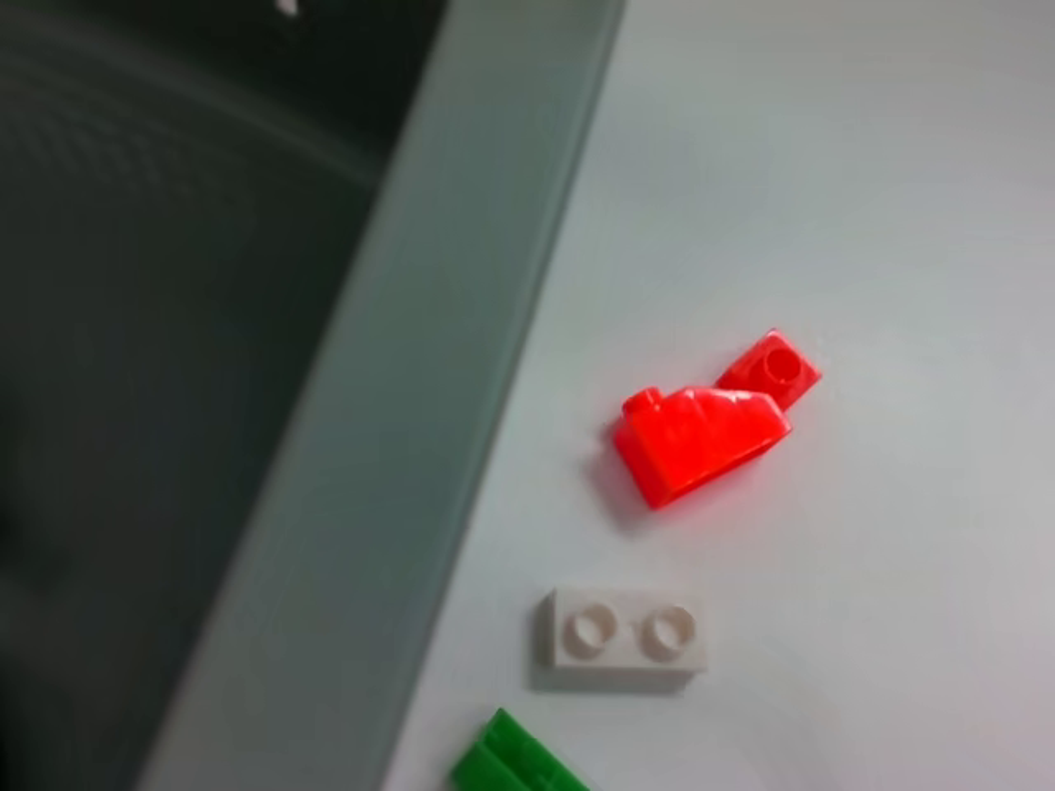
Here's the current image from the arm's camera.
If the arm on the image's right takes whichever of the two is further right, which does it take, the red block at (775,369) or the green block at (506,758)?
the red block
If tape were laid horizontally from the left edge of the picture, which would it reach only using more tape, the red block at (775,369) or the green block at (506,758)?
the red block
